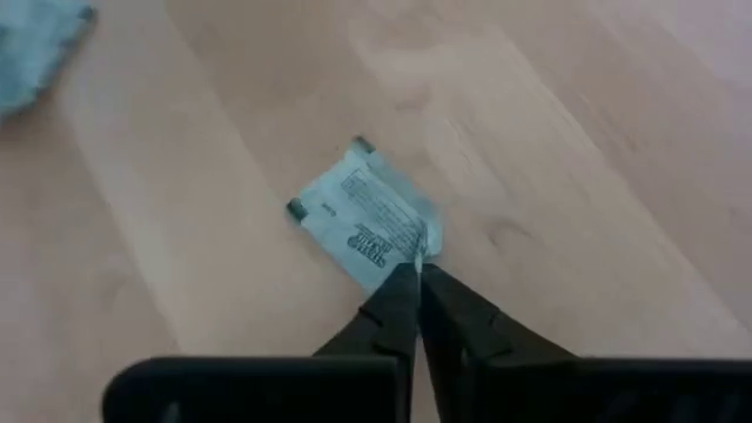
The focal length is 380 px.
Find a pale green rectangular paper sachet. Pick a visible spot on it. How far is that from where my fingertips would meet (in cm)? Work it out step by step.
Where the fingertips would meet: at (414, 279), depth ~ 10.9 cm
Pale green rectangular paper sachet: at (361, 209), depth ~ 11.8 cm
Ahead = object depth - fingertip depth = 11.8 - 10.9 = 0.9 cm
Right of the fingertips ~ -1.6 cm
Down from the fingertips ~ -2.0 cm
Straight-line distance = sqrt(ahead**2 + right**2 + down**2) = sqrt(0.9**2 + (-1.6)**2 + (-2.0)**2) = 2.7 cm
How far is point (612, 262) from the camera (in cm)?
11.4
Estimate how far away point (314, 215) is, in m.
0.119
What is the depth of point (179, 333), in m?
0.112
